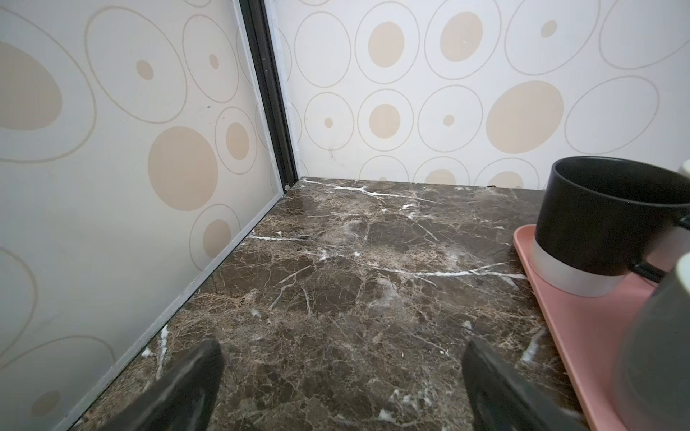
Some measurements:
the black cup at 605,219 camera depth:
186 mm
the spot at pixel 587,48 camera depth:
331 mm
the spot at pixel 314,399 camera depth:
184 mm
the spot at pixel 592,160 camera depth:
232 mm
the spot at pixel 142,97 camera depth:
269 mm
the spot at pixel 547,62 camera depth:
350 mm
